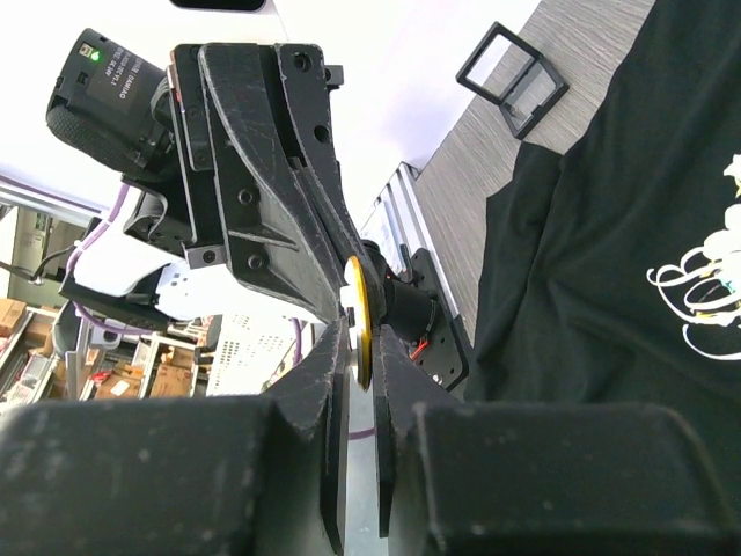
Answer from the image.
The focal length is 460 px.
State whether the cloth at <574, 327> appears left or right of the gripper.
right

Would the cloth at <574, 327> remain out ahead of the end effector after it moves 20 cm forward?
No.

